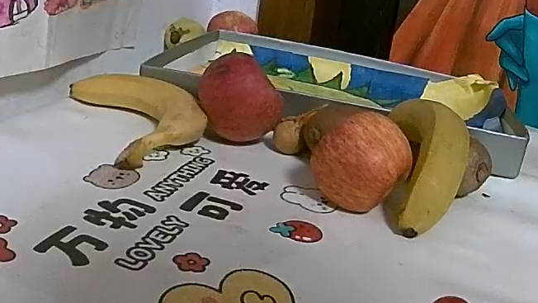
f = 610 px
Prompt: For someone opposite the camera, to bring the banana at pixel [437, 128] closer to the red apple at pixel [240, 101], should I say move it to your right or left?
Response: Right.

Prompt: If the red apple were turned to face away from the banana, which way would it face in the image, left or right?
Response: Left.

